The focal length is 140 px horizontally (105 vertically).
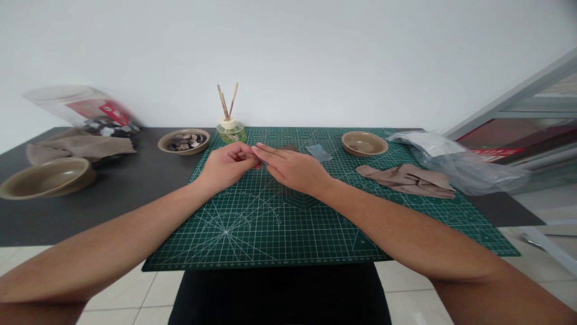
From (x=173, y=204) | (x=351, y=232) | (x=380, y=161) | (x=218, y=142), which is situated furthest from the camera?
(x=218, y=142)

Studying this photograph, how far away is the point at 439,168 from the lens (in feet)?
1.082

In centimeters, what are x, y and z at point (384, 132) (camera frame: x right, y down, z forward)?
(32.3, -13.5, 46.2)

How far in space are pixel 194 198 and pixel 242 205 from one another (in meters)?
0.086

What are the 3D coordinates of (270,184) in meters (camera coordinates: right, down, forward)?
(-0.033, 0.064, 0.308)

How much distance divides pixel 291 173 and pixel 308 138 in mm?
251

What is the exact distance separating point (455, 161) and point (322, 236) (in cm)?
39.9

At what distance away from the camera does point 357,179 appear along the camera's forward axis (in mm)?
325

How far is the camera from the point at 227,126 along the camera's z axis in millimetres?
354

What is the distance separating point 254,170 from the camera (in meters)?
0.335

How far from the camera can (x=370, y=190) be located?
0.304 meters

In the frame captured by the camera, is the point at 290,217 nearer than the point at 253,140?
Yes

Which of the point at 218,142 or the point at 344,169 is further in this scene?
the point at 218,142

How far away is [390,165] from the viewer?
357mm

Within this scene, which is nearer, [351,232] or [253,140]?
[351,232]

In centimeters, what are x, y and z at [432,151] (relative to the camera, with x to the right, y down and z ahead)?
(35.5, -3.6, 34.0)

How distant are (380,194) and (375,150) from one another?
0.522 feet

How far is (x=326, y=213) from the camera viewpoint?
267 mm

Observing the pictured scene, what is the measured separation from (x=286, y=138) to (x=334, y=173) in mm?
193

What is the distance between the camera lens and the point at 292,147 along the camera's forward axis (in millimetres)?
393

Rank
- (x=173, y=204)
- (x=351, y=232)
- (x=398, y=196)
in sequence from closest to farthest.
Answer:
(x=173, y=204)
(x=351, y=232)
(x=398, y=196)

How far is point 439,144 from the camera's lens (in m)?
0.342

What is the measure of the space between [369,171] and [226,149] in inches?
12.68
